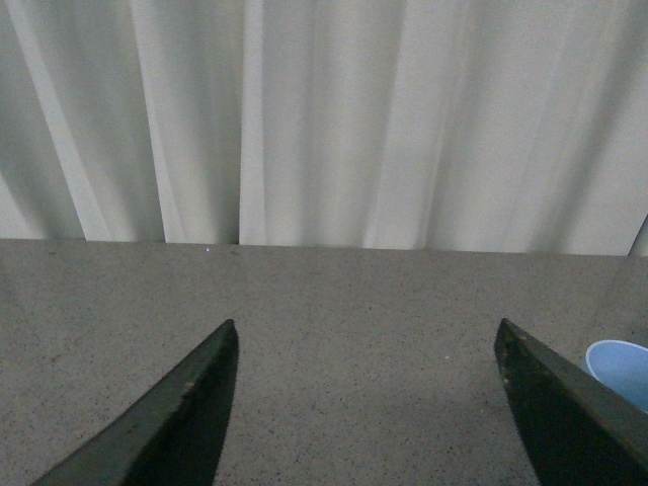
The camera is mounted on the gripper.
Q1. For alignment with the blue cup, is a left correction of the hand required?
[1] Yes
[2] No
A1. 2

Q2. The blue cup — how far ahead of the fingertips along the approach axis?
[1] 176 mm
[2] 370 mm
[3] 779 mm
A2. 1

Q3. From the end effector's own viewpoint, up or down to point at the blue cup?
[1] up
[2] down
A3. 2

